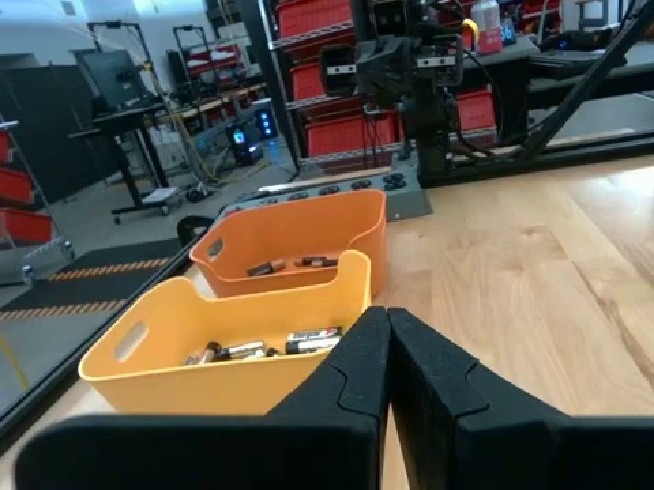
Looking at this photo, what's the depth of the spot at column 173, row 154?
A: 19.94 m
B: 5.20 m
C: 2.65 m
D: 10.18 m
B
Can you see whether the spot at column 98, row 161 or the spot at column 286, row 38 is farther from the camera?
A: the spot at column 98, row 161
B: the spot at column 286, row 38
A
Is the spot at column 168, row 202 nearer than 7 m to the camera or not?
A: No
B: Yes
B
